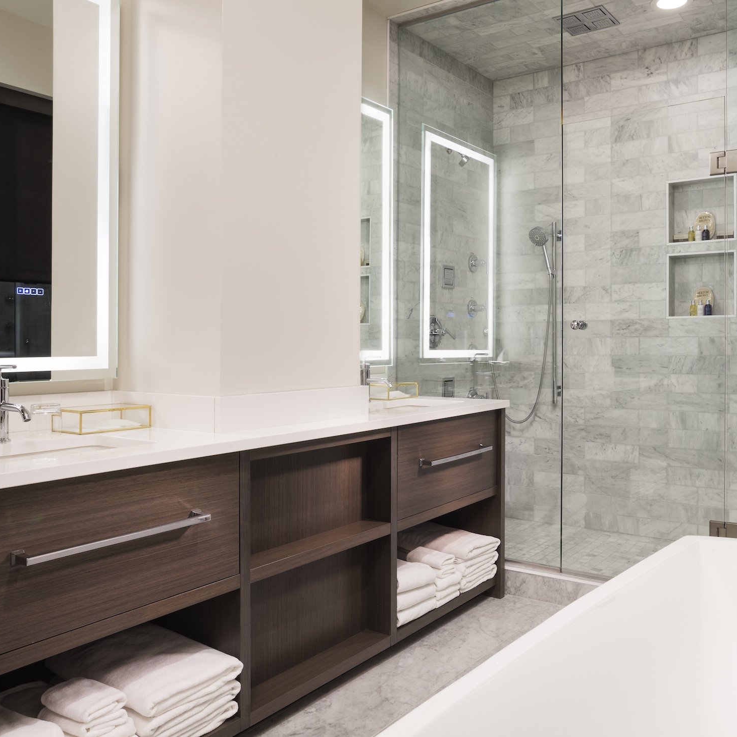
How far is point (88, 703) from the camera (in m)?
1.485
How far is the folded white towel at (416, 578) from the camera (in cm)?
251.8
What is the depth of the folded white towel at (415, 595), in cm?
249.4
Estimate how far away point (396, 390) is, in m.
2.930
